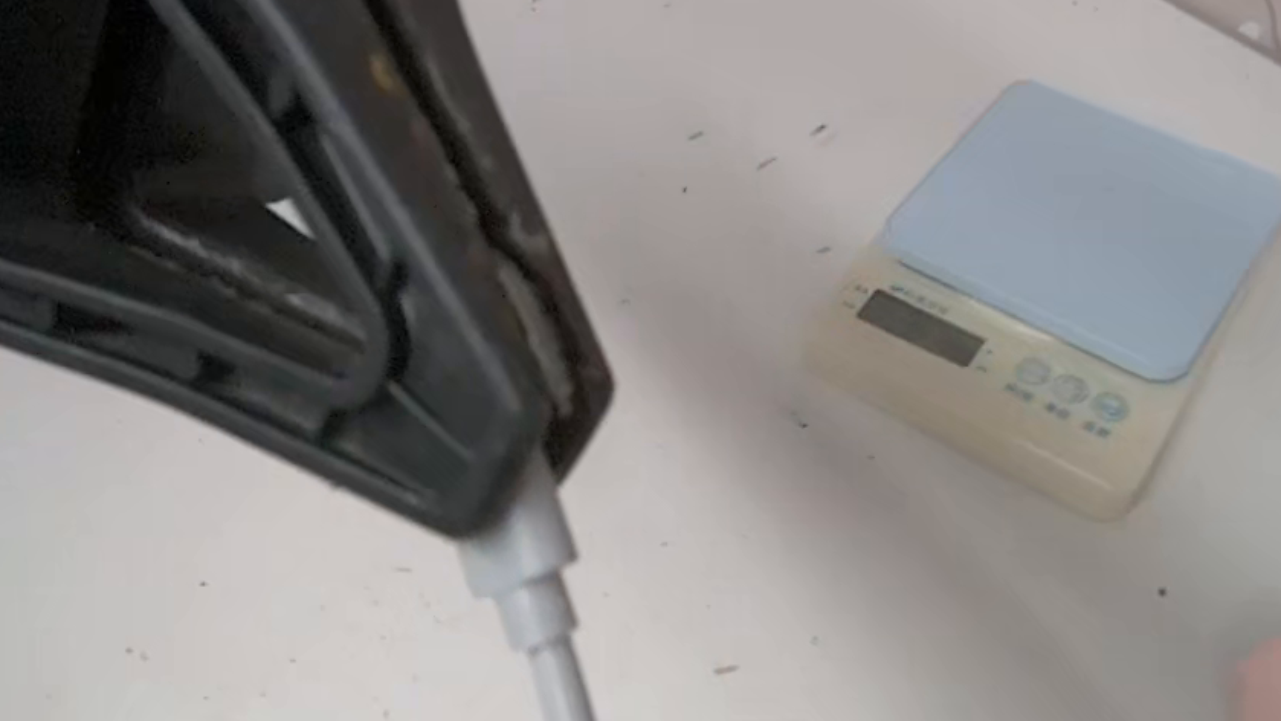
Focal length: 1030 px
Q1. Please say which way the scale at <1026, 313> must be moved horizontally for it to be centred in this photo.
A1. Left.

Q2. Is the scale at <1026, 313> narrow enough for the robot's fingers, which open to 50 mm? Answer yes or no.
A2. No.

